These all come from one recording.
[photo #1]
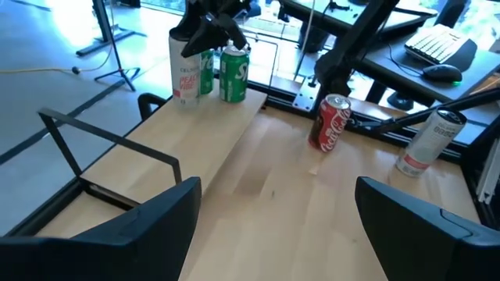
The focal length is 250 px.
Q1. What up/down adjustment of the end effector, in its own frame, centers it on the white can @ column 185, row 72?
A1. Up: 1.7cm.

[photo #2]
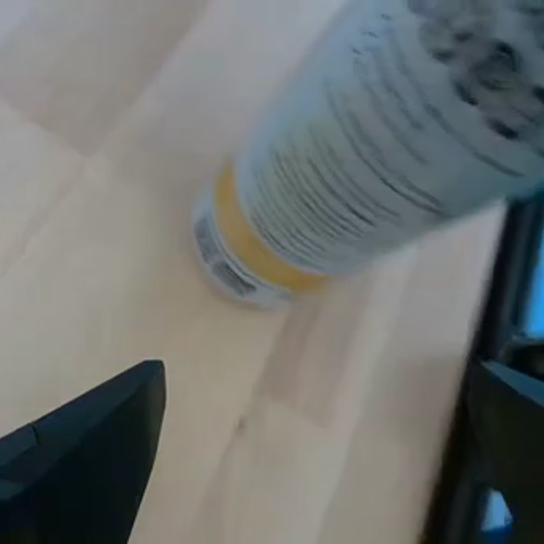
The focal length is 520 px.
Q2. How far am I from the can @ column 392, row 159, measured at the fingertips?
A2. Approx. 4.8cm.

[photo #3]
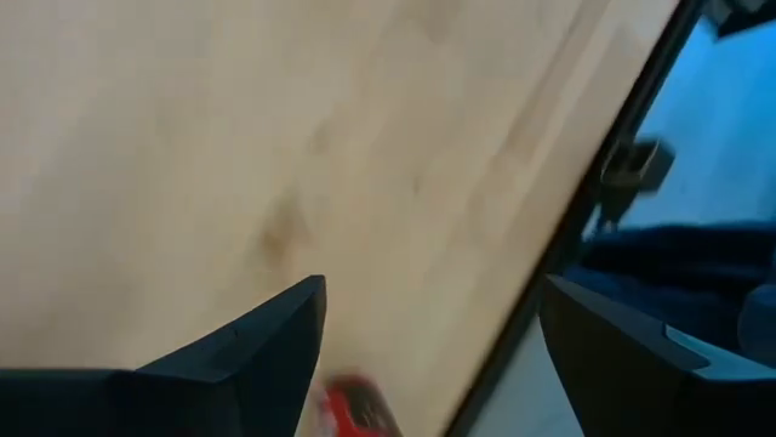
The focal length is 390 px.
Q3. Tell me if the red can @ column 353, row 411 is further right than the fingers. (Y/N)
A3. N.

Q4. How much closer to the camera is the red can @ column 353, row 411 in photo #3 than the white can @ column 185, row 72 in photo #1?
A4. 21.8cm.

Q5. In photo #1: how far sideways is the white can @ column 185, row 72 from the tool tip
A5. Left: 14.2cm.

